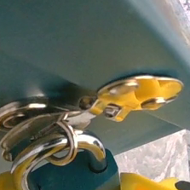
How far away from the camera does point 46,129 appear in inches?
2.94

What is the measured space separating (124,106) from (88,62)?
0.020 m

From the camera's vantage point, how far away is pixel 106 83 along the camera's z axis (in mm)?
66

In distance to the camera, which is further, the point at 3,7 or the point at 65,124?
the point at 65,124

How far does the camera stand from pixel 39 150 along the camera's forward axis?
7.1cm

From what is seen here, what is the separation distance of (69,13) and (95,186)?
0.156ft

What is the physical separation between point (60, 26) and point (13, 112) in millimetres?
32

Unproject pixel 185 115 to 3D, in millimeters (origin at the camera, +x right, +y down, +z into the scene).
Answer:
(27, 6, 104)

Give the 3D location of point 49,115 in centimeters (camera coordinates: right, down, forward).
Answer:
(-1.0, 0.4, 7.3)

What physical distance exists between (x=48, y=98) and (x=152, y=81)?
0.023 m

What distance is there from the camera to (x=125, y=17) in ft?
0.158

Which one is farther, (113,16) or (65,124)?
(65,124)

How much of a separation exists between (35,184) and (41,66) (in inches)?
1.40

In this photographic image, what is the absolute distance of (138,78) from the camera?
65mm

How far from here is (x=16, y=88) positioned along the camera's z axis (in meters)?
0.067

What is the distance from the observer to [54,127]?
74 mm

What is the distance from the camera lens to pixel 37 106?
7.3 centimetres

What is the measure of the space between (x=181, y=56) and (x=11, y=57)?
3.2 cm

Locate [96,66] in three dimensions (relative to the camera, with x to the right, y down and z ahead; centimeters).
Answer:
(0.0, -0.5, 5.9)

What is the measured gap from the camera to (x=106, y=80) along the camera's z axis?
0.065m
